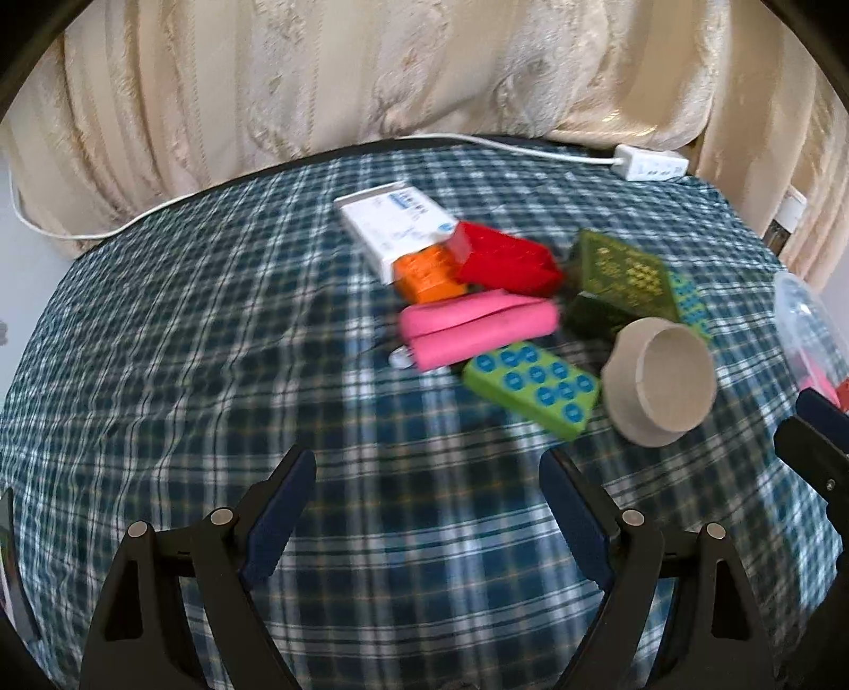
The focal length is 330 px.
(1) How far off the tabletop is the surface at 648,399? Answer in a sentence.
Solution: Its height is 1.0 inches.
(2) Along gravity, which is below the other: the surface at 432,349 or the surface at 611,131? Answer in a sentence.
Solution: It's the surface at 432,349.
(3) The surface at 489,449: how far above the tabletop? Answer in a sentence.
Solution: Its height is 0.0 inches.
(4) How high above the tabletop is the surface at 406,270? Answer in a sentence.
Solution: It's 0.7 inches up.
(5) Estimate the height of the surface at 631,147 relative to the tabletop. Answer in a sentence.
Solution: It's 1.8 inches up.
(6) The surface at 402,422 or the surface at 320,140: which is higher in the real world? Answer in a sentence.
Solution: The surface at 320,140 is higher.
